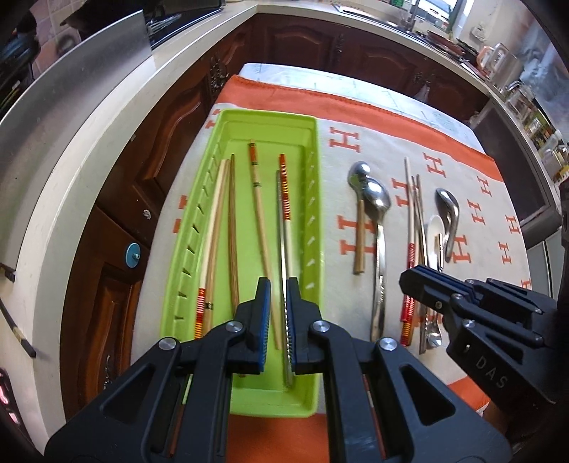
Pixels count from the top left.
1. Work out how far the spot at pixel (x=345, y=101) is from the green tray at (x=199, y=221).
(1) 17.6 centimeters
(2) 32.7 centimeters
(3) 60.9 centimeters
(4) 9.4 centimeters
2
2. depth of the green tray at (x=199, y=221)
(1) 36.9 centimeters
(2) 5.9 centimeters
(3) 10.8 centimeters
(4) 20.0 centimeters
4
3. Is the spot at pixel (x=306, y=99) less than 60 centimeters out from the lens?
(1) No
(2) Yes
2
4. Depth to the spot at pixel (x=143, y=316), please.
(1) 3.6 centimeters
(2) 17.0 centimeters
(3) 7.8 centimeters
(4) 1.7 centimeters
2
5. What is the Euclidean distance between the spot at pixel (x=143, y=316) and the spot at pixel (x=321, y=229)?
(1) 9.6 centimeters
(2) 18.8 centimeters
2
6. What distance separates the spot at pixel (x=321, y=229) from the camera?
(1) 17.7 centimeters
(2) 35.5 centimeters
1
